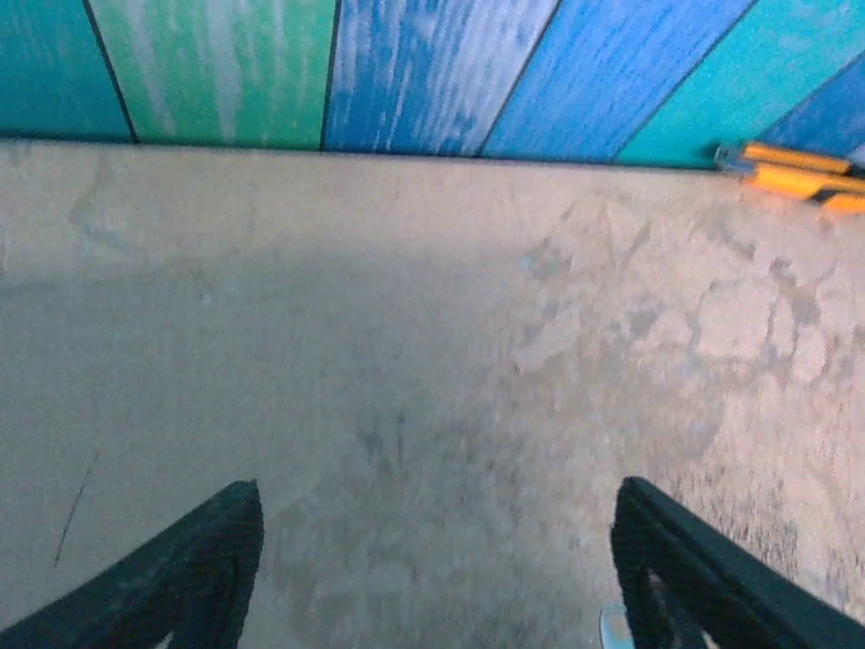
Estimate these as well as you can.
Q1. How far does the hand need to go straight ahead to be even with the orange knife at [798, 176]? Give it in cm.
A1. 28.7 centimeters

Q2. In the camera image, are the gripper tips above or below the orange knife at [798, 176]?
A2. Below

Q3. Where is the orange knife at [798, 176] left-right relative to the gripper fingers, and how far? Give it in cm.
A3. Right 24.0 centimeters

